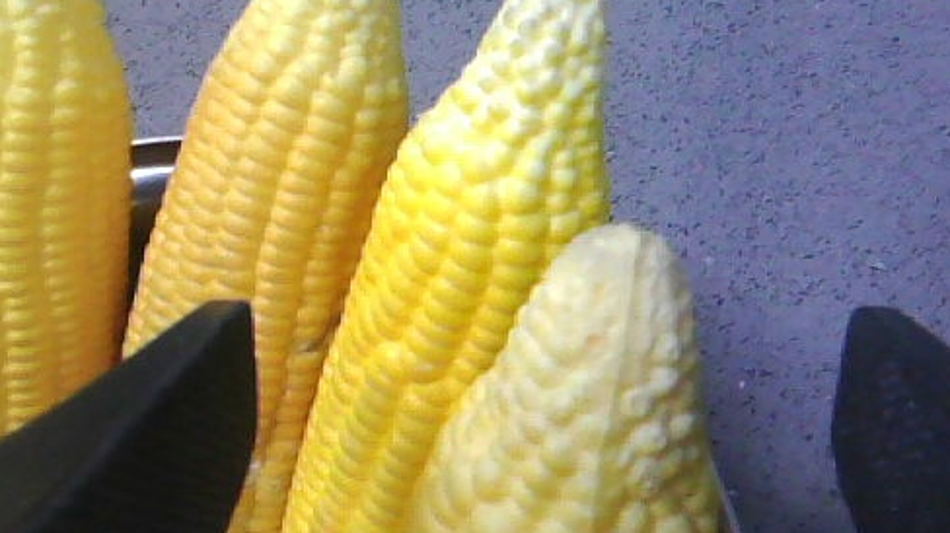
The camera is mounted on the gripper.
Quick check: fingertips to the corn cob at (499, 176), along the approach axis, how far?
About 0.033m.
